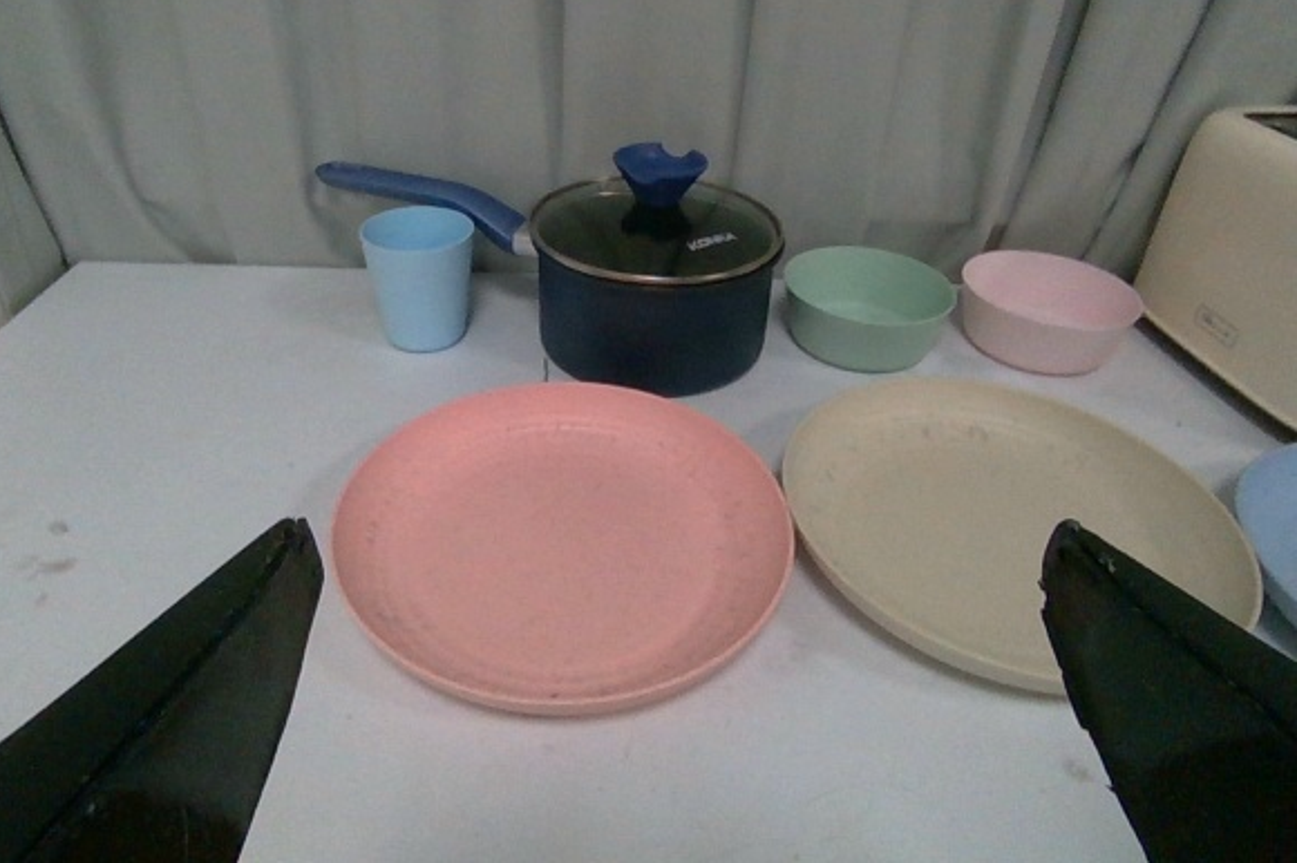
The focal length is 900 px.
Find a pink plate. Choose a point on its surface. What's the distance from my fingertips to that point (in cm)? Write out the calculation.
Where the fingertips would meet: pixel (659, 527), depth ≈ 10.2 cm
Pink plate: pixel (560, 537), depth ≈ 47.2 cm
Ahead = object depth - fingertip depth = 47.2 - 10.2 = 37.0 cm
Right of the fingertips ≈ -2.0 cm
Down from the fingertips ≈ 8.3 cm
Total distance = √(ahead² + right² + down²) = √(37.0² + (-2.0)² + 8.3²) = 38.0 cm
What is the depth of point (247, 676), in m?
0.083
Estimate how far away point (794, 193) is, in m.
0.678
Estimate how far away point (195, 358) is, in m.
0.625
